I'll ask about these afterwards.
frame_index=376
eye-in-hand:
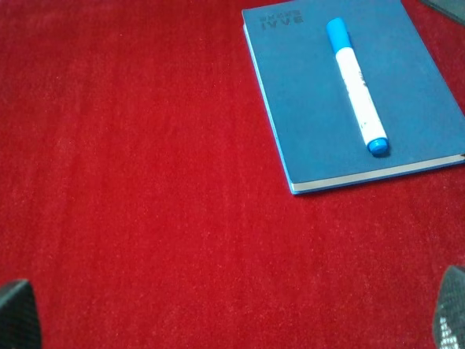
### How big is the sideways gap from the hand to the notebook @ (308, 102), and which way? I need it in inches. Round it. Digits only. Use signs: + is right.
+3

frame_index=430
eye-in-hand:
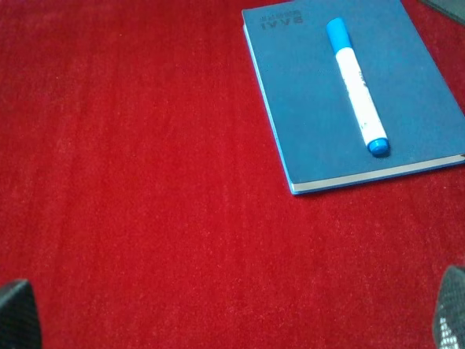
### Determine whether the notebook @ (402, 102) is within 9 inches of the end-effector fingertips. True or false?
false

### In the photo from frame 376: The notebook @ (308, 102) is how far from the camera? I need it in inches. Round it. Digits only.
16

